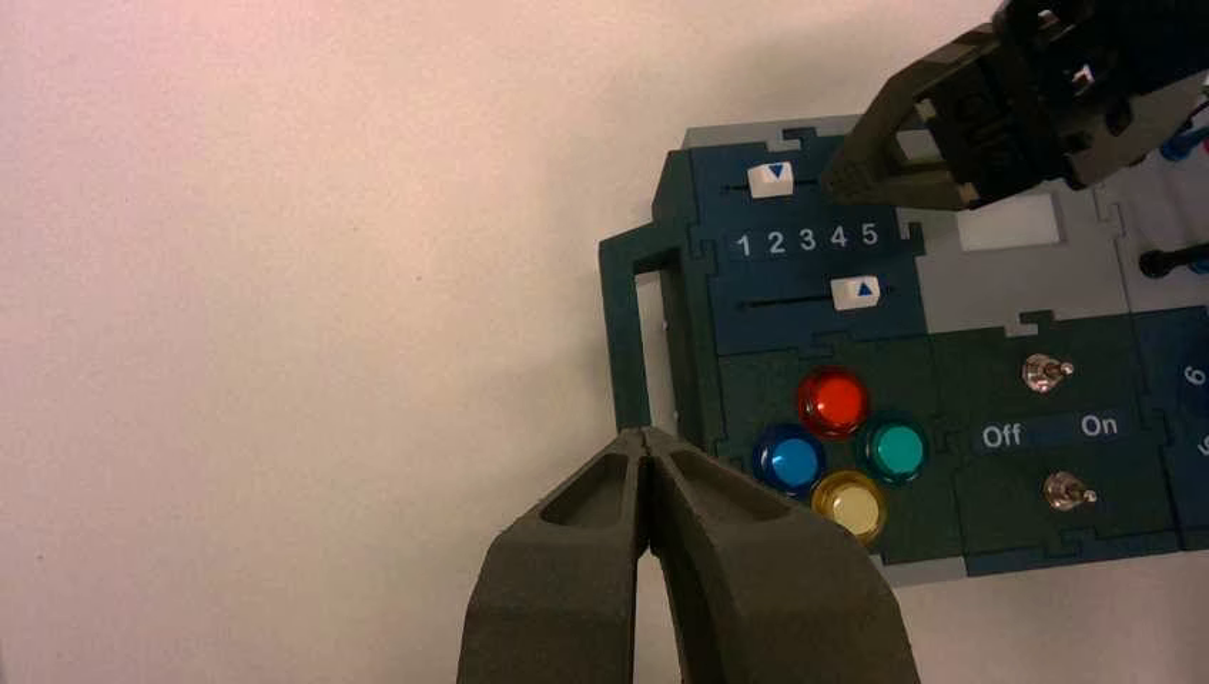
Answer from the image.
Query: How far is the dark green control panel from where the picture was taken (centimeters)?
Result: 28.2cm.
